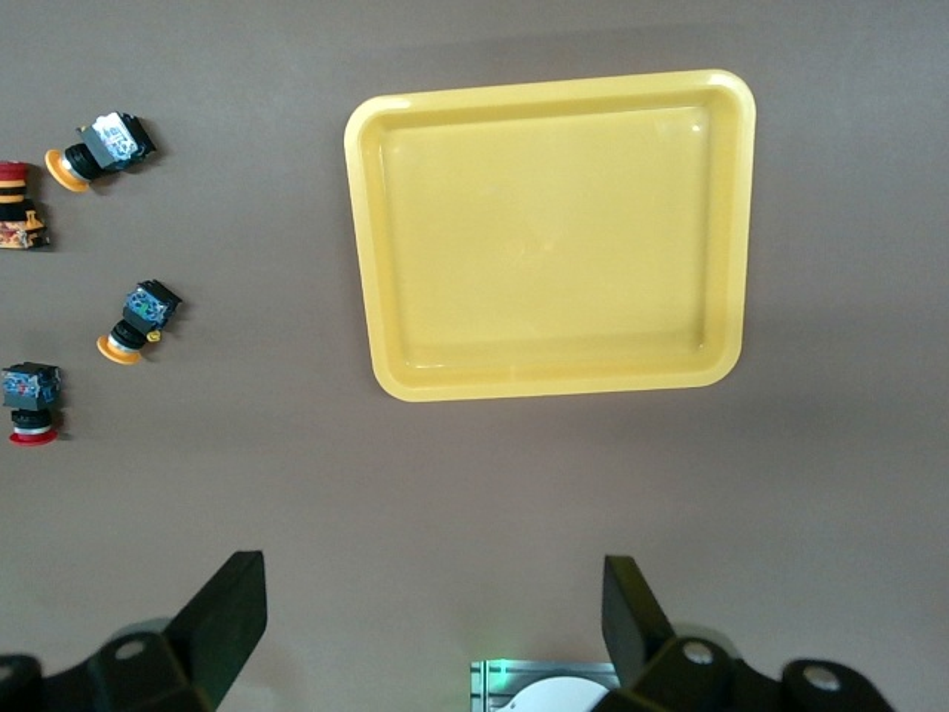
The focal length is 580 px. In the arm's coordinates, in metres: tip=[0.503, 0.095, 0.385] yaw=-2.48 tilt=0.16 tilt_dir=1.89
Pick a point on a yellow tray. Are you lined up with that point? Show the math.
Yellow tray: pixel (552, 230)
Spot straight below the gripper: (485, 310)
Error right in the picture ~ 0.061 m
Error up in the picture ~ 0.073 m
Picture right, in the arm's axes = (cos(yaw), sin(yaw)) = (cos(-2.48), sin(-2.48)) = (-0.789, -0.614)
Picture up, in the arm's axes = (-sin(yaw), cos(yaw)) = (0.614, -0.789)
Move = error right * picture right + error up * picture up = 0.061 * (-0.789, -0.614) + 0.073 * (0.614, -0.789) = (-0.003, -0.095) m
Target = tip + move = (0.503, 0.095) + (-0.003, -0.095) = (0.500, 0.000) m
Distance to move = sqrt((-0.003)**2 + (-0.095)**2) = 0.095 m
Lined up (within 0.02 m)? 0.095 >= 0.02, so no
